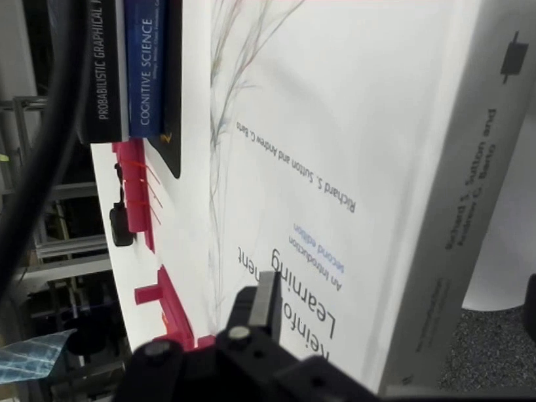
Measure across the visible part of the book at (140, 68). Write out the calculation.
Physical span ≈ 3.4 cm
Edge pixels: (127, 68), (162, 68)
Span in the image = 162 − 127 = 35 px
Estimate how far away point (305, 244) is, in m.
0.203
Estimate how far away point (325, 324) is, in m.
0.198
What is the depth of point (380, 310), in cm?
16.4
